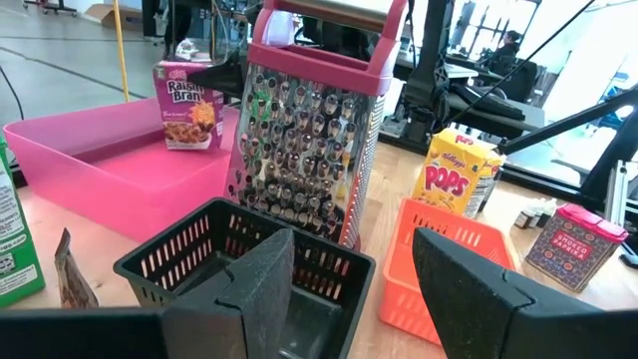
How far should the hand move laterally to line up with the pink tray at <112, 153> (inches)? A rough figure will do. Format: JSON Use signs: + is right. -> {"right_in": -11}
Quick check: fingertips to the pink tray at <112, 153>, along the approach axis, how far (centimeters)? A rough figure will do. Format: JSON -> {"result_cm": 31}
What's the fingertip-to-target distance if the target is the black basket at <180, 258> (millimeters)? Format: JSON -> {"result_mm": 199}
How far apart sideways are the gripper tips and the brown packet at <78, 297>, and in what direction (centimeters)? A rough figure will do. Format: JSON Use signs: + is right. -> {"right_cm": -10}
